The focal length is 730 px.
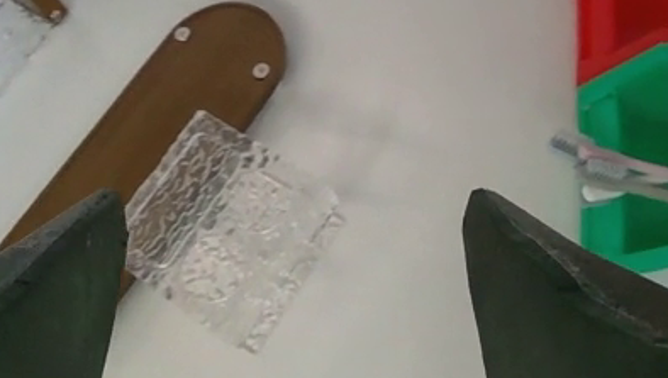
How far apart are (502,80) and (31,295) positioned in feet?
1.40

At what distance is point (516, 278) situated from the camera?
0.12 meters

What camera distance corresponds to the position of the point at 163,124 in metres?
0.50

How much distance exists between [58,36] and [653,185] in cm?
46.5

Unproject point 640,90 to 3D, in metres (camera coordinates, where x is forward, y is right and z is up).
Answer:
(0.417, 0.173, 0.056)

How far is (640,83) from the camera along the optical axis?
1.346 ft

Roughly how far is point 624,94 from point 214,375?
294mm

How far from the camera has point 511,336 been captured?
0.396 feet

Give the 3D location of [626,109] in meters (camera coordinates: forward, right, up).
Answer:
(0.433, 0.171, 0.047)

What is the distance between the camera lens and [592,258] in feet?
0.36

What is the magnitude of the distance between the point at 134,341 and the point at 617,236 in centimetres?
29.8

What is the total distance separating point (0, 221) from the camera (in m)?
0.54

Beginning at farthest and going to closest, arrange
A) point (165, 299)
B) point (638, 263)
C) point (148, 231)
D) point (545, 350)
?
point (165, 299) → point (148, 231) → point (638, 263) → point (545, 350)

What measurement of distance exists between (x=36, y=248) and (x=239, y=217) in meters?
0.38

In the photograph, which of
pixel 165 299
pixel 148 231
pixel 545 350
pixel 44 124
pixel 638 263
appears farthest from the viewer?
pixel 44 124

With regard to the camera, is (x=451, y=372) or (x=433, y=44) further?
(x=433, y=44)

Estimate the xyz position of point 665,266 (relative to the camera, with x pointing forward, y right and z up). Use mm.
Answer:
(345, 152, -35)

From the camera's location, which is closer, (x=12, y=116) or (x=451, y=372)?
(x=451, y=372)

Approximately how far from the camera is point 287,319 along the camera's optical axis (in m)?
0.46

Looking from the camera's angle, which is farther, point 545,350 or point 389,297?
point 389,297

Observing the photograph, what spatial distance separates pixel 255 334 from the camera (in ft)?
1.50

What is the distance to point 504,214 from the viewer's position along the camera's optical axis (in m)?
0.13

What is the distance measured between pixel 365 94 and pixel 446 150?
0.07 m
